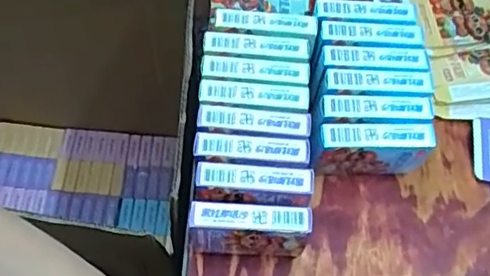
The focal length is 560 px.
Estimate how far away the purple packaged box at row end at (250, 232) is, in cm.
45.4
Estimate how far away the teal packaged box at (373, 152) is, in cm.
48.7
